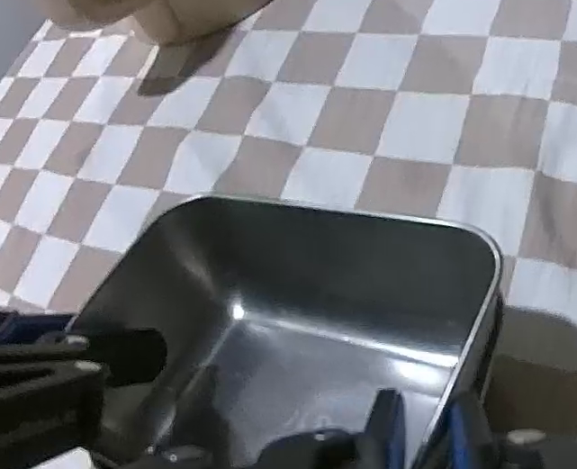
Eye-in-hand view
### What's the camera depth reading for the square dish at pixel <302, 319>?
24.1 cm

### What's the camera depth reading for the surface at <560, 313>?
22.6 cm

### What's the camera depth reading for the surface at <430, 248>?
19.2 cm

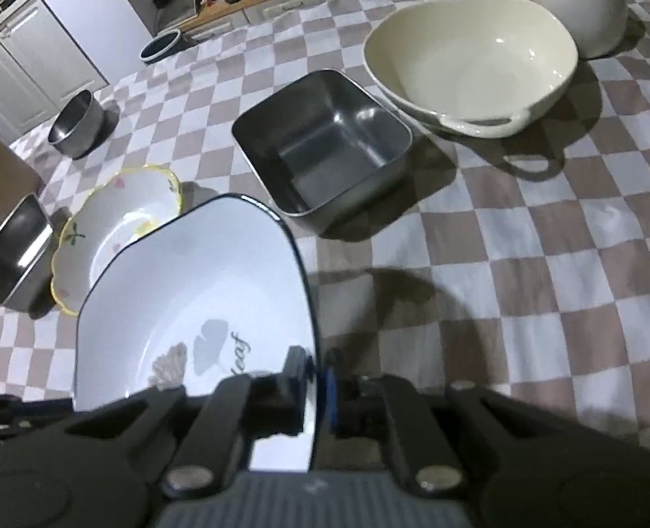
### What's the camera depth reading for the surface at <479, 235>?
27.3 cm

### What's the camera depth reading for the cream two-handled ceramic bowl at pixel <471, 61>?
35.4 cm

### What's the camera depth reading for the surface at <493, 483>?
5.3 cm

